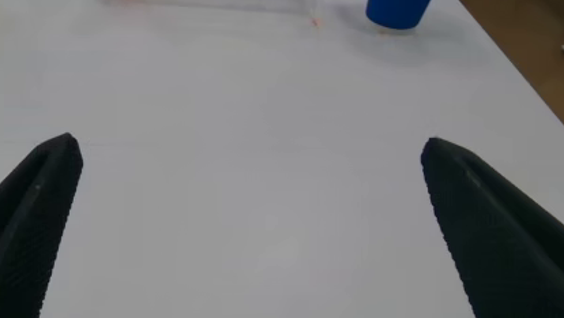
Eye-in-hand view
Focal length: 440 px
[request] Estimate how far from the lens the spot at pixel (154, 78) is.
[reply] Looks like 389 mm.
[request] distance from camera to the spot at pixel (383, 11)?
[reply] Its depth is about 501 mm.
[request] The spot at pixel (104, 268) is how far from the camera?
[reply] Depth: 244 mm.
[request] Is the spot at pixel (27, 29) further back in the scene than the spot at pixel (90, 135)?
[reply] yes
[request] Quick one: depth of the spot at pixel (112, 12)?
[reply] The depth is 469 mm.
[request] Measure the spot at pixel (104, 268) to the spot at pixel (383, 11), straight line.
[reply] roughly 399 mm
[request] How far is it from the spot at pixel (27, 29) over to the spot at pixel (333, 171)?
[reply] Estimated: 338 mm.
